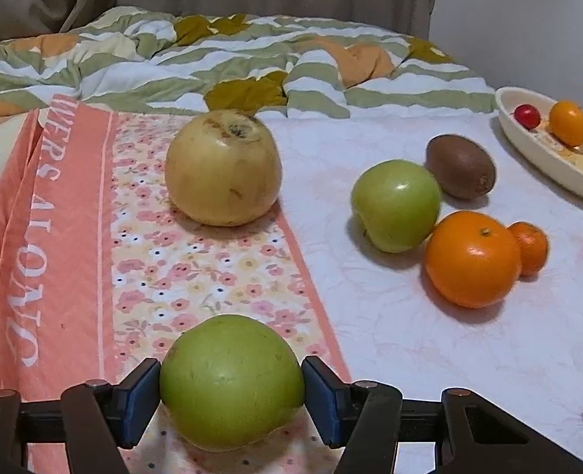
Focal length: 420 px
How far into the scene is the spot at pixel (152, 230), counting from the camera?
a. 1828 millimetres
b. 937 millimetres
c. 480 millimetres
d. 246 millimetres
d
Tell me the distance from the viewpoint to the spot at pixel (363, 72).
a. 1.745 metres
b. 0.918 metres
b
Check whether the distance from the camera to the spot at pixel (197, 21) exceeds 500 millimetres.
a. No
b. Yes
b
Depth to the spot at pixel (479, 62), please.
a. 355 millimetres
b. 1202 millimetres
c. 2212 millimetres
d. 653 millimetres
b
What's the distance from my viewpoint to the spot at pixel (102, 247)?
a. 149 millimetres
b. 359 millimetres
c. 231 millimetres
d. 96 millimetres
c
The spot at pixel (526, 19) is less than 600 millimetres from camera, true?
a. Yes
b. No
b
